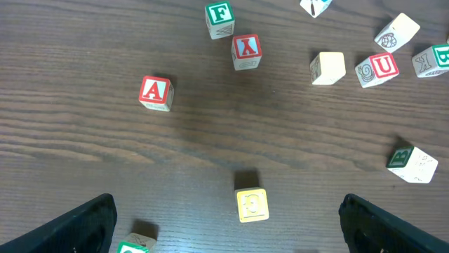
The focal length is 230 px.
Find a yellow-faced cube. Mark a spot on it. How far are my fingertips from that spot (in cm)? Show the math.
Where the fingertips would meet: at (224, 207), depth ≈ 9.5 cm
Yellow-faced cube: at (250, 197), depth ≈ 23.4 cm
Ahead = object depth - fingertip depth = 23.4 - 9.5 = 13.9 cm
Right of the fingertips ≈ 2.5 cm
Down from the fingertips ≈ 3.8 cm
Straight-line distance = √(ahead² + right² + down²) = √(13.9² + 2.5² + 3.8²) = 14.6 cm
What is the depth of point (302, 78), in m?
0.297
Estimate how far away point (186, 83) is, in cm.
28.9
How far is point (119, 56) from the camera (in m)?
0.292
